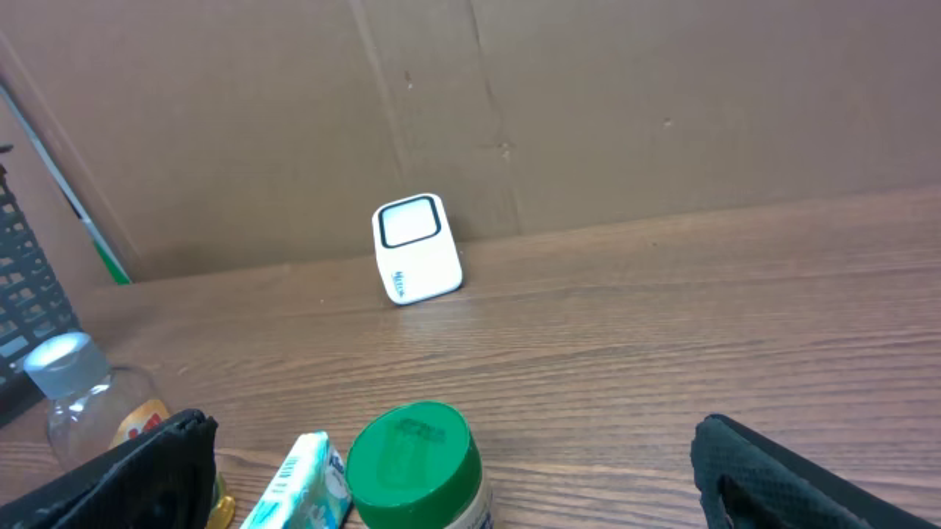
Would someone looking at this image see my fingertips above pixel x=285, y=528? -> Yes
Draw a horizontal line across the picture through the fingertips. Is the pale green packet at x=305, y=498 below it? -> Yes
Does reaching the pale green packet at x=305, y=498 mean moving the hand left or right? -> Left
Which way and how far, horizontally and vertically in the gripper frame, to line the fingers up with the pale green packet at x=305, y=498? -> Left: 9.4 centimeters, down: 16.8 centimeters
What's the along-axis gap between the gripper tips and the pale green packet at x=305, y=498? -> About 12.1 centimeters
